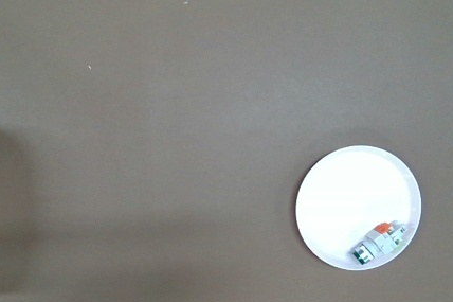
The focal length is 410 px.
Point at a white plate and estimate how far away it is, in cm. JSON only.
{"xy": [359, 188], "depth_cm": 60.9}
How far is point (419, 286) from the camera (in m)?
0.630
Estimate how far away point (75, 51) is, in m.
0.595
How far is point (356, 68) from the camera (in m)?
0.594
